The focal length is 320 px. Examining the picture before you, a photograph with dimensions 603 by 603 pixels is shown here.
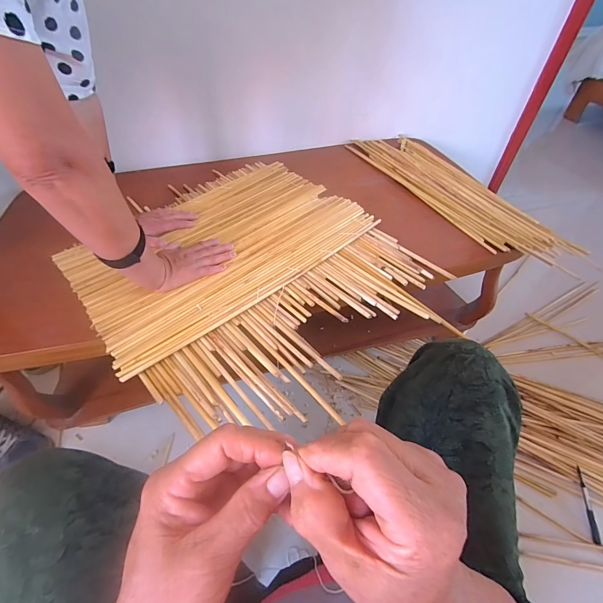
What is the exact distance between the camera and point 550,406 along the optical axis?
80.3cm

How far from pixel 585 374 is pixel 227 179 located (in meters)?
1.22

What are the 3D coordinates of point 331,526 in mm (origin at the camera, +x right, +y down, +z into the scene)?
(14, 102, 144)

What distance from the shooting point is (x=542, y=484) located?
0.72 metres

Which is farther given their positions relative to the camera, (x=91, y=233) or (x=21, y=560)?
(x=91, y=233)

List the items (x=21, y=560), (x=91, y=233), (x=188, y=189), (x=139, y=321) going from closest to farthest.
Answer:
(x=21, y=560) → (x=91, y=233) → (x=139, y=321) → (x=188, y=189)

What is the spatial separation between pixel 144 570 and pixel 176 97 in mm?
923

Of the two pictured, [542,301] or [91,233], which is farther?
[542,301]

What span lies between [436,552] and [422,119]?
1335 millimetres

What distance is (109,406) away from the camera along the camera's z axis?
2.398 feet

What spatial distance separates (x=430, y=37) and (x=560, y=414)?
115.0 centimetres

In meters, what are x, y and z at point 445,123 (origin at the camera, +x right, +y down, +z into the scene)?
(0.521, -0.643, 1.149)

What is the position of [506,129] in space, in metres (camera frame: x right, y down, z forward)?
(0.709, -0.595, 1.098)

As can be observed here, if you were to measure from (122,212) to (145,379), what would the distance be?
0.23 metres

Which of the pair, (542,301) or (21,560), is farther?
(542,301)

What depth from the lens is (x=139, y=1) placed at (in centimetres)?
64.8

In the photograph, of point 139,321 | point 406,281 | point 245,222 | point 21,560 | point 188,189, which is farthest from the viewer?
point 188,189

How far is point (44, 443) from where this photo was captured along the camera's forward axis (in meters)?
0.77

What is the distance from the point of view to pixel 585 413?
2.624 ft

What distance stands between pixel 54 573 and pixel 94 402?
1.668 ft

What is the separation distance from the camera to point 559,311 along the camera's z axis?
1.08m

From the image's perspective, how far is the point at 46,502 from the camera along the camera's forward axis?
11.59 inches

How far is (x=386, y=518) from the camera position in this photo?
0.13 meters
